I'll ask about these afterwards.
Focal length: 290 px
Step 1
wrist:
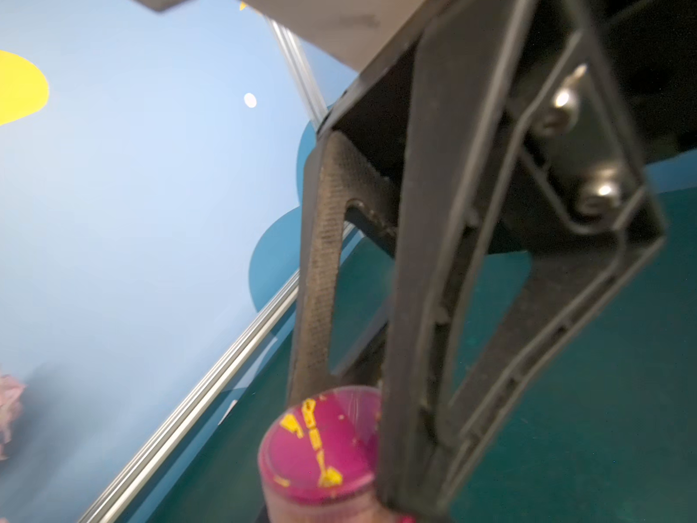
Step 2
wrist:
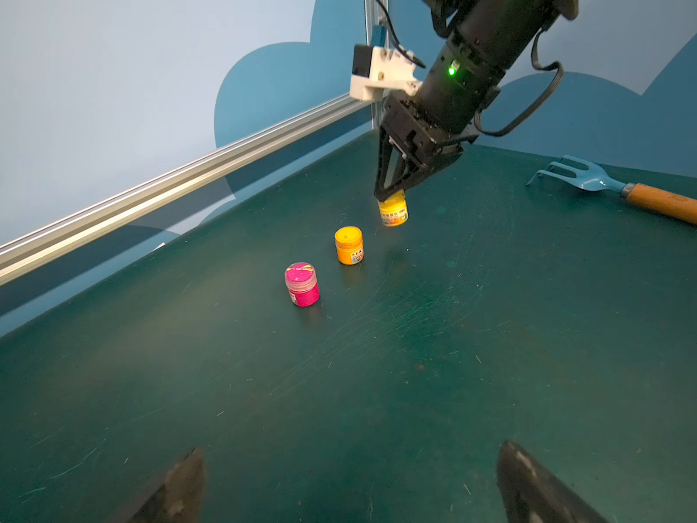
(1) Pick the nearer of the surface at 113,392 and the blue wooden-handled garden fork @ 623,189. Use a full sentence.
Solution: Of the blue wooden-handled garden fork @ 623,189 and the surface at 113,392, the one nearer the lens is the surface at 113,392.
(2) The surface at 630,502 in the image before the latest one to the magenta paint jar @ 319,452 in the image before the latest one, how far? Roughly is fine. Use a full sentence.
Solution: The vector from the surface at 630,502 in the image before the latest one to the magenta paint jar @ 319,452 in the image before the latest one has a length of 0.33 meters.
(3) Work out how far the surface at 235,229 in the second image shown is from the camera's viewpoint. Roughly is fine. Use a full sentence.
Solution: The surface at 235,229 in the second image shown lies at roughly 0.45 meters from the camera.
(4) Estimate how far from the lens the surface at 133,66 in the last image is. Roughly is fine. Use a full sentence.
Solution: The surface at 133,66 in the last image lies at roughly 0.39 meters from the camera.
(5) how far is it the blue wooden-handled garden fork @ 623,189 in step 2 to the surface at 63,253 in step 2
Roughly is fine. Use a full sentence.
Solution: The Euclidean distance from the blue wooden-handled garden fork @ 623,189 in step 2 to the surface at 63,253 in step 2 measures 0.71 meters.
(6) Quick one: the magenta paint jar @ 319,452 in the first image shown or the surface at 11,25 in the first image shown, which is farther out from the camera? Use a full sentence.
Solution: Depth comparison of the surface at 11,25 in the first image shown and the magenta paint jar @ 319,452 in the first image shown: the farther is the surface at 11,25 in the first image shown.
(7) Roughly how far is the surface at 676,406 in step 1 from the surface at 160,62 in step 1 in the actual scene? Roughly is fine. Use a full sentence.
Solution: The 3D distance between the surface at 676,406 in step 1 and the surface at 160,62 in step 1 comes to 0.75 meters.
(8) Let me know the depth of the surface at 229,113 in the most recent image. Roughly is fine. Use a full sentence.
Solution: The estimated depth of the surface at 229,113 in the most recent image from the camera is 0.49 meters.
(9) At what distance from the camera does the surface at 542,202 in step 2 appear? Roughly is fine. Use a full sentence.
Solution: Relative to the camera, the surface at 542,202 in step 2 sits at a depth of 0.41 meters.
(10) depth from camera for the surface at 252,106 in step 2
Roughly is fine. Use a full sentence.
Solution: The distance from the camera to the surface at 252,106 in step 2 is 0.51 meters.
